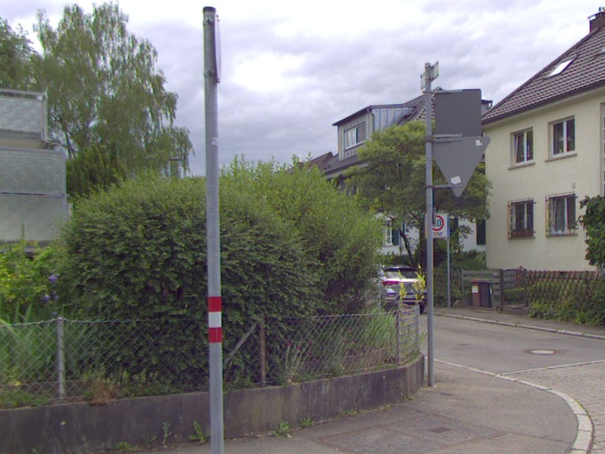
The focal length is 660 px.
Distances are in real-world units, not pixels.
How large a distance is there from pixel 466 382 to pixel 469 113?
10.9ft

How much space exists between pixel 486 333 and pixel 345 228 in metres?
8.59

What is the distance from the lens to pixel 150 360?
18.7 ft

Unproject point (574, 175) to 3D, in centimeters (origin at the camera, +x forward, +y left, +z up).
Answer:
(2252, -958, 174)

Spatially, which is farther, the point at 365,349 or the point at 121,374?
the point at 365,349

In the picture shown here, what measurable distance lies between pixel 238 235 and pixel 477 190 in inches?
766

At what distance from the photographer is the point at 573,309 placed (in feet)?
55.4

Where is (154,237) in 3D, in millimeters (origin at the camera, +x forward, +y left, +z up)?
(5691, 1238, -93)

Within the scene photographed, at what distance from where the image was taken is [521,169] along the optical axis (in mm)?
25168

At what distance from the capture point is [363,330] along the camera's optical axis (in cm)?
790

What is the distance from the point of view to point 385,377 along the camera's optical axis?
722 centimetres

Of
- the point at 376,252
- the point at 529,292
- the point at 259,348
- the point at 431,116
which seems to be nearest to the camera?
the point at 259,348

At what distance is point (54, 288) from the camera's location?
6.23 m

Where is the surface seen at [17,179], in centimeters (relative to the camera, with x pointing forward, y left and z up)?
(1372, 565, 89)

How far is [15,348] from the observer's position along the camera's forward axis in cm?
551

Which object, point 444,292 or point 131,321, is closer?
point 131,321

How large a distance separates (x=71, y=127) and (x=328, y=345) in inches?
1439

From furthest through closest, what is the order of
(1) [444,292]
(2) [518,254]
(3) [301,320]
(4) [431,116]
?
(2) [518,254] > (1) [444,292] > (4) [431,116] > (3) [301,320]

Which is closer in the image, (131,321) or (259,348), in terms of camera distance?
(131,321)

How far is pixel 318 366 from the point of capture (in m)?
6.69

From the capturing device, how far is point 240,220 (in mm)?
6209

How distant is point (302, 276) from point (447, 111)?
10.9 ft

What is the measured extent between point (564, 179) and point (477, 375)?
1604cm
